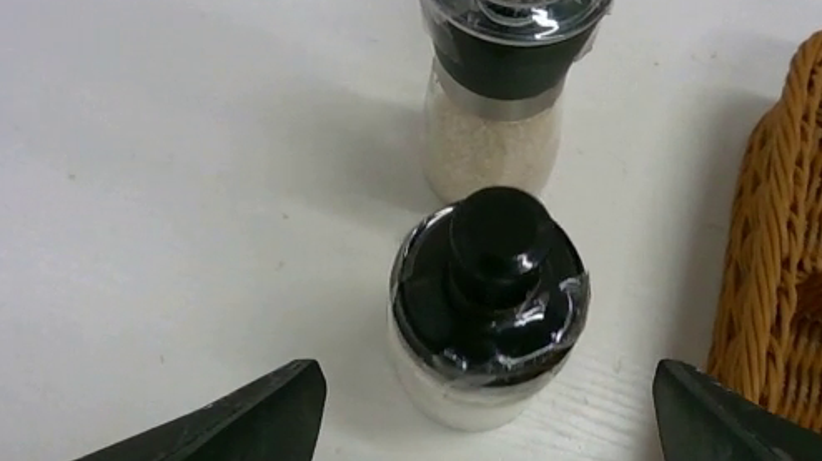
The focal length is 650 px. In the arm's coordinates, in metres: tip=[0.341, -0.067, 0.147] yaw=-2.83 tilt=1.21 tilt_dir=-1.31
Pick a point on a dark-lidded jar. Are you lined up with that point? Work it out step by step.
Dark-lidded jar: pixel (488, 282)
Spot straight below the gripper: (468, 413)
Error right in the picture ≈ 0.000 m
Error up in the picture ≈ 0.024 m
Picture right, in the arm's axes = (cos(yaw), sin(yaw)) = (cos(-2.83), sin(-2.83)) = (-0.952, -0.307)
Picture up, in the arm's axes = (-sin(yaw), cos(yaw)) = (0.307, -0.952)
Move = error right · picture right + error up · picture up = 0.000 · (-0.952, -0.307) + 0.024 · (0.307, -0.952) = (0.007, -0.023) m
Target = tip + move = (0.341, -0.067) + (0.007, -0.023) = (0.348, -0.090) m
Length of the move = √(0.007² + (-0.023)²) = 0.024 m
Lined up (within 0.02 m)? 0.024 ≥ 0.02, so no
